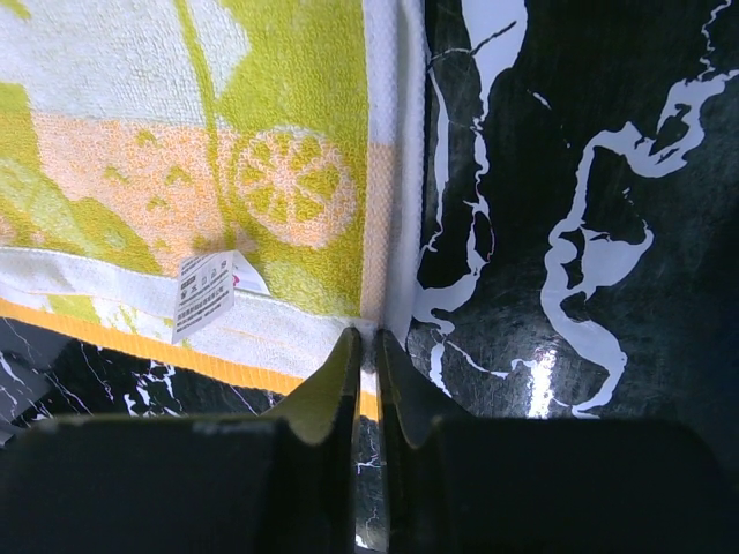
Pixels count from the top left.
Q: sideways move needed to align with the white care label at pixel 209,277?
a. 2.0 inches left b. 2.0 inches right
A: a
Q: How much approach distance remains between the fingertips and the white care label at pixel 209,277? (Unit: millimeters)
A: 14 millimeters
